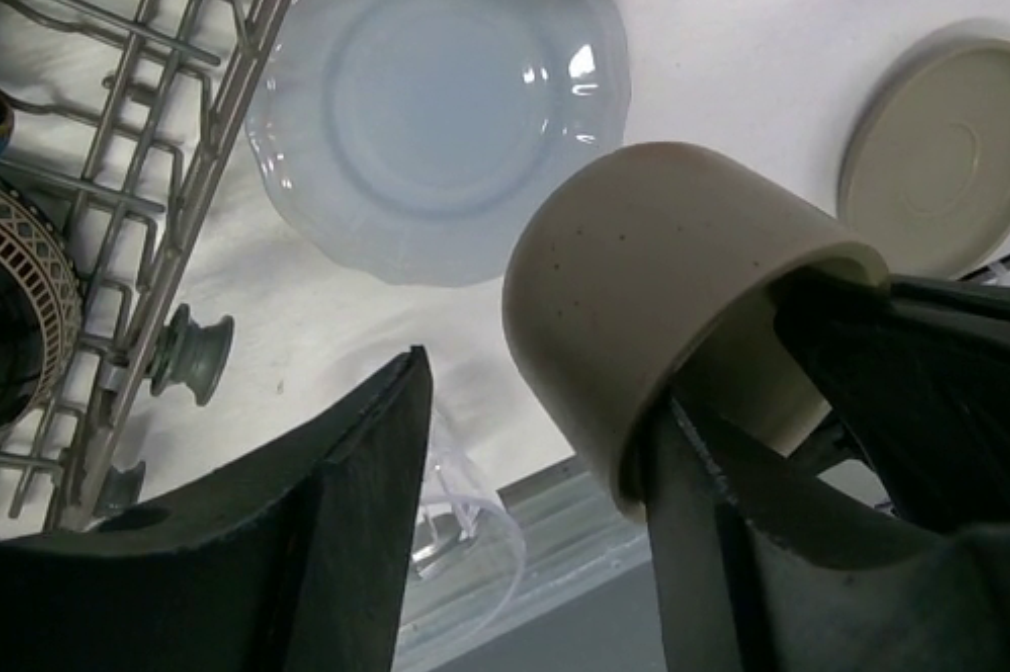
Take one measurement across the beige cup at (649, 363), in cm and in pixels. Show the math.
Actual span ~ 6.1 cm
Edges: (591, 466), (758, 175)
Apparent span = sqrt((758 - 591)**2 + (466 - 175)**2) = 336 px
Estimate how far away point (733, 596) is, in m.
0.061
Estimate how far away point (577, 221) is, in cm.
14.4
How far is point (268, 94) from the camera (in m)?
0.280
